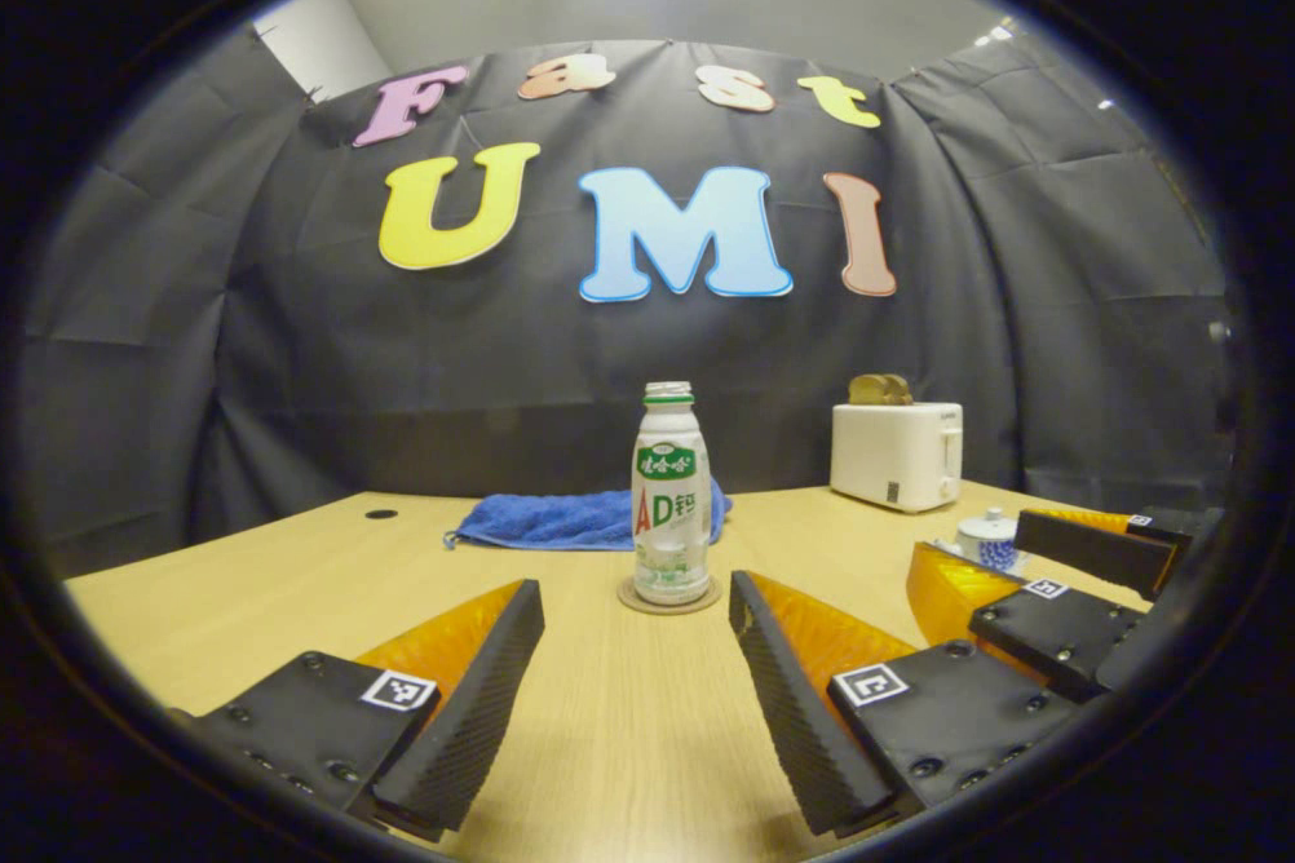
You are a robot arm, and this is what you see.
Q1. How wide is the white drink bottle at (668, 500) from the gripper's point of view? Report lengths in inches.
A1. About 2.5 in.

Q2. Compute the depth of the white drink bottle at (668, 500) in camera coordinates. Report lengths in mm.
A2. About 314 mm.

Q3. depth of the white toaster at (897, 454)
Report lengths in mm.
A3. About 490 mm.

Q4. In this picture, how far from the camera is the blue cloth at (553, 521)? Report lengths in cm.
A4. About 51.3 cm.

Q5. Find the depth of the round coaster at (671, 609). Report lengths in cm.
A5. About 31.8 cm.

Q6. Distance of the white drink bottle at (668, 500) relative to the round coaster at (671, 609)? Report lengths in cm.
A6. About 11.7 cm.

